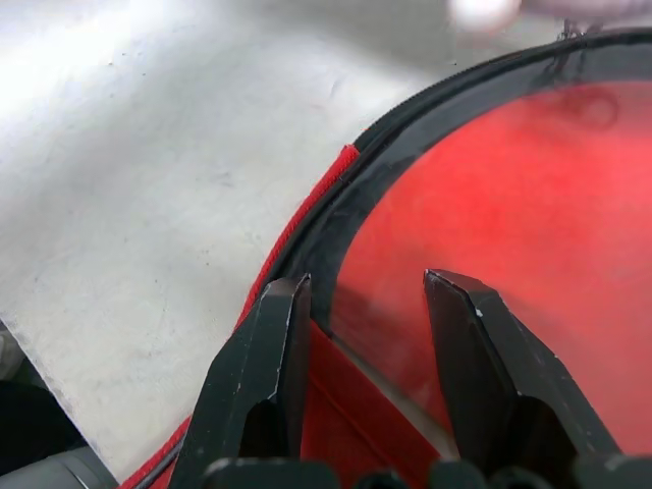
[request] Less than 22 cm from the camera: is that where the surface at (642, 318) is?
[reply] Yes
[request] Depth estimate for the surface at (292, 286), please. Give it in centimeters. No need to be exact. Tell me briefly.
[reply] The camera sees the surface at (292, 286) at a depth of 9 cm.
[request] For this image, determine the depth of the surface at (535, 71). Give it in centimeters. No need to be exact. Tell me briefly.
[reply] The distance from the camera to the surface at (535, 71) is 12 cm.
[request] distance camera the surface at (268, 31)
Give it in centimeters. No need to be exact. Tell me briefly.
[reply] The distance between the lens and the surface at (268, 31) is 19 cm.
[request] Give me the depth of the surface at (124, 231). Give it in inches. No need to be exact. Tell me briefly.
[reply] The distance between the lens and the surface at (124, 231) is 6 in.
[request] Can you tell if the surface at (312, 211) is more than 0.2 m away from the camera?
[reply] No
